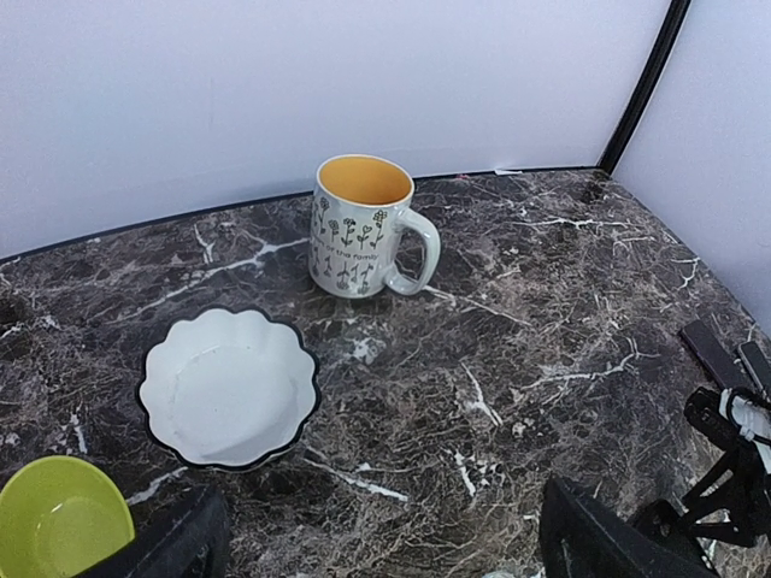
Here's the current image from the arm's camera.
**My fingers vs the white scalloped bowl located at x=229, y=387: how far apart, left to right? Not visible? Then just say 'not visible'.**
Left: 12.2 cm

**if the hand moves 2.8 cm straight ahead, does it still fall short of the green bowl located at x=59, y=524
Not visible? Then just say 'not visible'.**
Yep

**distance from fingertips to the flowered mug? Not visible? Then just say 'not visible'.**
27.2 cm

